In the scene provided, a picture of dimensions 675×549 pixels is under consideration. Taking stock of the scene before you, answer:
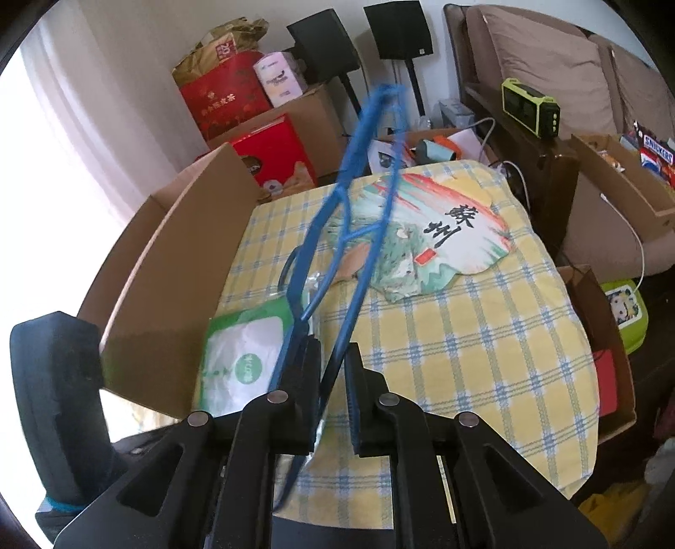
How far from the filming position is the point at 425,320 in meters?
0.201

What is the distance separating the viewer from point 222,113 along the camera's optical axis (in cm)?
59.9

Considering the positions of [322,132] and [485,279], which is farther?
[322,132]

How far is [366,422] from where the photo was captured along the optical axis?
70mm

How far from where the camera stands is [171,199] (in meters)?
0.445

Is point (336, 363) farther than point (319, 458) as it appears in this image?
No

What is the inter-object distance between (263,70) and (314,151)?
302 millimetres

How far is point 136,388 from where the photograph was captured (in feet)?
0.546

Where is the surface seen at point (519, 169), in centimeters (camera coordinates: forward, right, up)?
(40.5, 39.7, 23.2)

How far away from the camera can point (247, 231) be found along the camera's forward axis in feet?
1.246

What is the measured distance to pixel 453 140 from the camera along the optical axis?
623 millimetres

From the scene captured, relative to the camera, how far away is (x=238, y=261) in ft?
1.116

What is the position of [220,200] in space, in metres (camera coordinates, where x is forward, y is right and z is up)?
(0.329, -0.156, 0.111)

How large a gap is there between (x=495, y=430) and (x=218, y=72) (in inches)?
34.92

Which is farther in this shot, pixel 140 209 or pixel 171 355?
pixel 140 209

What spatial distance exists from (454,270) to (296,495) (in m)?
0.227

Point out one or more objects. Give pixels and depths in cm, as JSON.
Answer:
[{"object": "table", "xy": [485, 346], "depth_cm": 16.8}]

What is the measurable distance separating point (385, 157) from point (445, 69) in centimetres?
60.8
